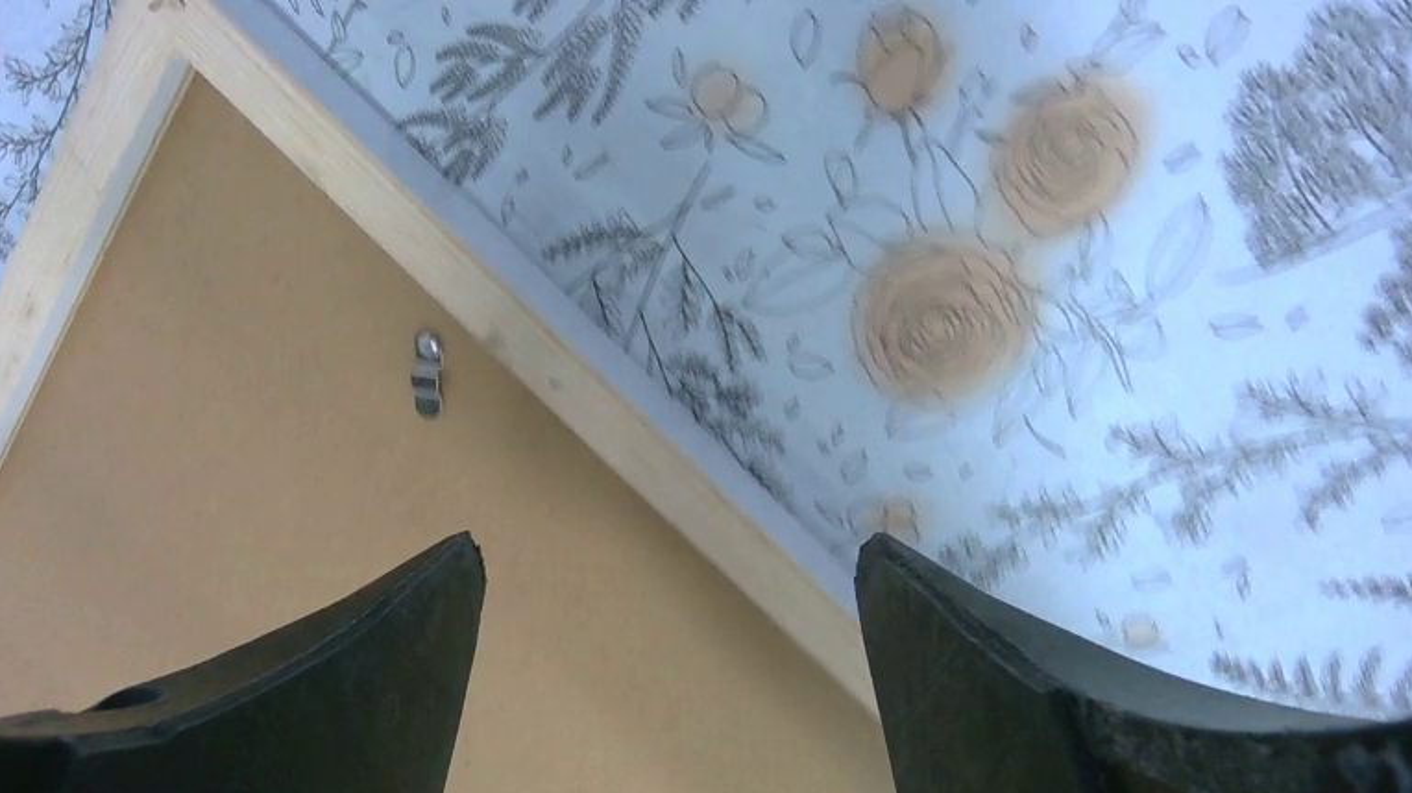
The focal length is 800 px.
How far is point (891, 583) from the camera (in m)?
0.126
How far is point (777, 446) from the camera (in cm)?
20.0
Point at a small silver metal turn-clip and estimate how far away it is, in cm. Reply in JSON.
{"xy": [426, 342], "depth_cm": 20.3}
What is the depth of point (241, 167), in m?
0.201
